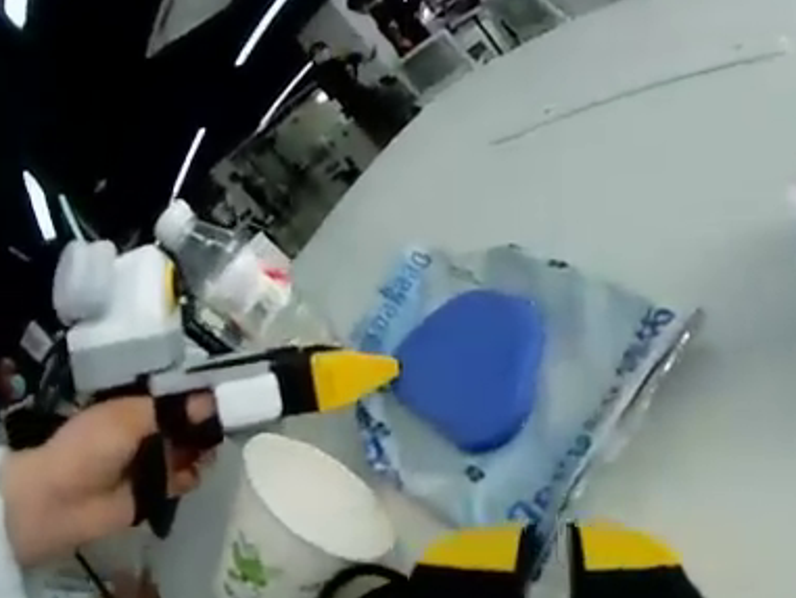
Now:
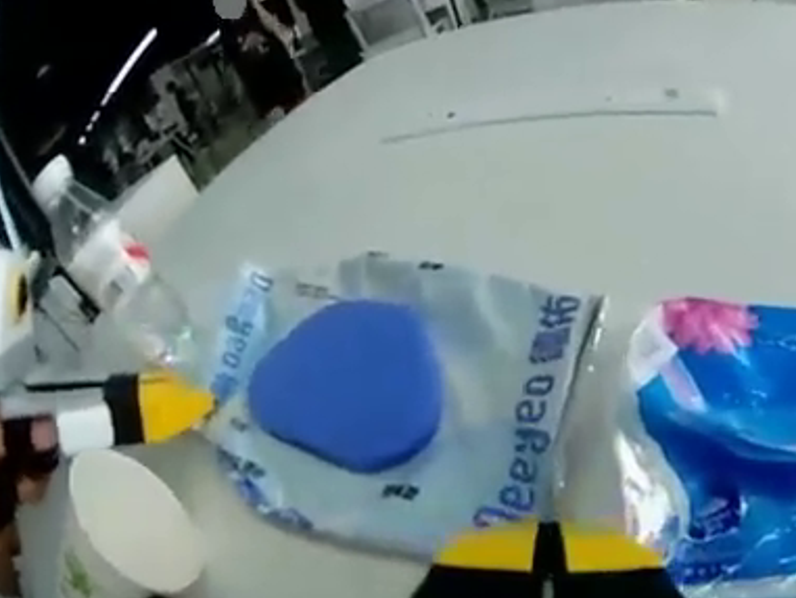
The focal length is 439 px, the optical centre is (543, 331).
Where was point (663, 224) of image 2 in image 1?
[773, 142]
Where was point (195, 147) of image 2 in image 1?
[273, 227]
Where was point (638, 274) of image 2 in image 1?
[767, 182]
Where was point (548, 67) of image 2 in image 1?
[617, 55]
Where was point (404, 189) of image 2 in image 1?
[527, 177]
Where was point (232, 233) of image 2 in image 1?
[358, 261]
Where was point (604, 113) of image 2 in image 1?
[686, 76]
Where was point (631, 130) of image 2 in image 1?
[716, 83]
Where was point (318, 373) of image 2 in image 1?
[502, 323]
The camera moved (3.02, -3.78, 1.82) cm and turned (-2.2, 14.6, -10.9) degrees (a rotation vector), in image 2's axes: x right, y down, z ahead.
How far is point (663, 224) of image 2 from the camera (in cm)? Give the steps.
In image 1: (773, 142)
Lens distortion: too large to triangulate
Depth ≈ 20.3 cm
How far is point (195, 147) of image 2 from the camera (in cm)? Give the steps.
In image 1: (273, 227)
Lens distortion: too large to triangulate
Depth ≈ 343.6 cm
